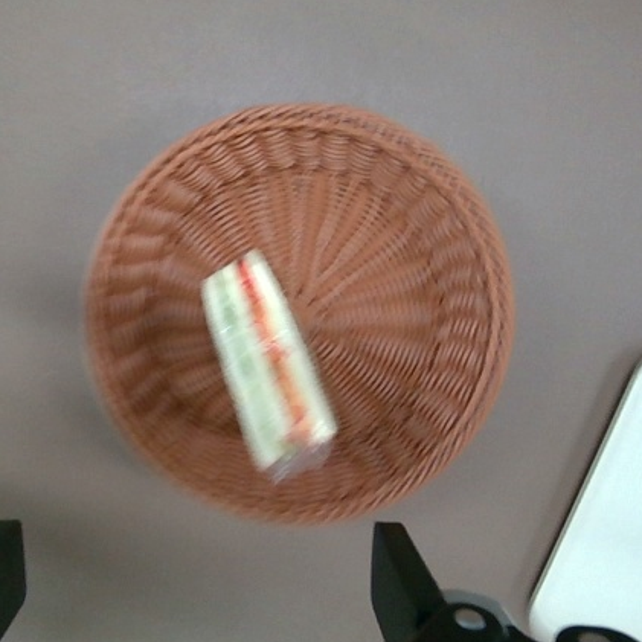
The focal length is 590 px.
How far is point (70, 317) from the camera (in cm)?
46.8
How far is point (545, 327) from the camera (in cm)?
45.2
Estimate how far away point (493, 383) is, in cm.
40.2
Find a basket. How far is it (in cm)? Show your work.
Location: (380, 241)
Opposite edges: (116, 207), (485, 415)
Size in pixels = sqrt((485 - 116)^2 + (415 - 207)^2) = 424 px
Real size ≈ 28.9 cm
Distance = focal length * real size / size in pixels = 590 * 28.9 / 424 = 40.2 cm
